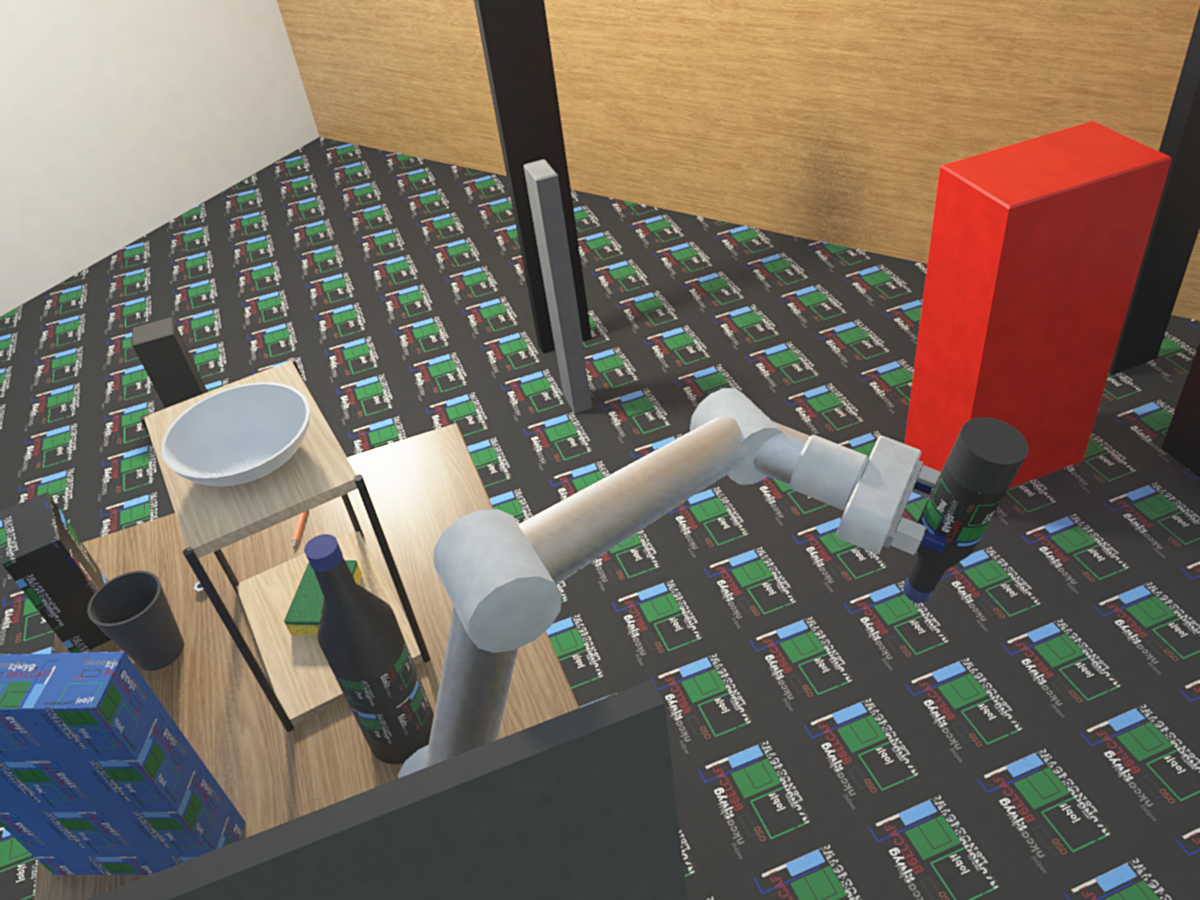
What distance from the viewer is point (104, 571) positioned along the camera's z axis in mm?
1304

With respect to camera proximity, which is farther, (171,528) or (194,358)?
(194,358)

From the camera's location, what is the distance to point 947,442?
230.2 cm

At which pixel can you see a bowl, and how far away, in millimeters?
[237,434], 1008 millimeters

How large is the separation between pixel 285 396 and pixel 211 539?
179 millimetres

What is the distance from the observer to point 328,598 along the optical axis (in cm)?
88.9

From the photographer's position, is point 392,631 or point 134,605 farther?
point 134,605

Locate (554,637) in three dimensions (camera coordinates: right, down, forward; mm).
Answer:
(-104, 429, 2218)

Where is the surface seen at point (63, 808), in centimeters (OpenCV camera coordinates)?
(-49.0, 32.8, 88.5)

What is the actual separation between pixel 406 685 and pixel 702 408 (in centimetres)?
41.5

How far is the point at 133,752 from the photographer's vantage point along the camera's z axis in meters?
0.816

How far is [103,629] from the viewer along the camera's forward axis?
1101 millimetres

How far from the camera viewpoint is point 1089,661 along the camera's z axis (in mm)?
2016

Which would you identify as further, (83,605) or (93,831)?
(83,605)

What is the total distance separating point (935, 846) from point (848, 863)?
163 millimetres

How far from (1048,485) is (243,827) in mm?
2062

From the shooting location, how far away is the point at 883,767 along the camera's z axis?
1891 mm

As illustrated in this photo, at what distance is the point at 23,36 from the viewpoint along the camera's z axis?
3419 mm
